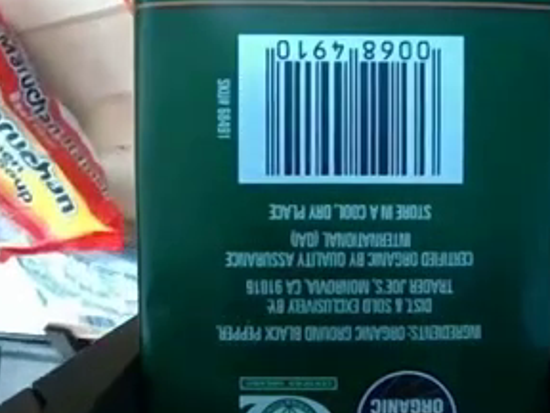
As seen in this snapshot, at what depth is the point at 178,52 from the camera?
0.080 meters

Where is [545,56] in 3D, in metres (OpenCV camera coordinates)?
(0.035, -0.019, 0.080)

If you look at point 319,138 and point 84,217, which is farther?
point 84,217

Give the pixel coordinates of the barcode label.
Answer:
[352,111]

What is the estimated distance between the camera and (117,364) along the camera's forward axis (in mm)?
81

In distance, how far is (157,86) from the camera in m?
0.080

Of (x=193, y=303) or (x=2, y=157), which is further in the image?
(x=2, y=157)

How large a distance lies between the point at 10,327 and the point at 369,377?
1.928 ft

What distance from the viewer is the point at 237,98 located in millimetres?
79

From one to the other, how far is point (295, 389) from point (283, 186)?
26 mm

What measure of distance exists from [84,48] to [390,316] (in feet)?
0.887

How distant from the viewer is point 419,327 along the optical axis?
0.261 ft

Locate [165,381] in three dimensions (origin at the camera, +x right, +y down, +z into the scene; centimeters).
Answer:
(-1.4, 2.3, 8.0)

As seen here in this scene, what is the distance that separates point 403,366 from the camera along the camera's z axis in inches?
3.13

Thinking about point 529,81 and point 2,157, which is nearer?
point 529,81

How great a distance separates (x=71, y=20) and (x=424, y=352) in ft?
0.889

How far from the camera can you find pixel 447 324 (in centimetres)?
8.0

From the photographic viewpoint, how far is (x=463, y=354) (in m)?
0.080
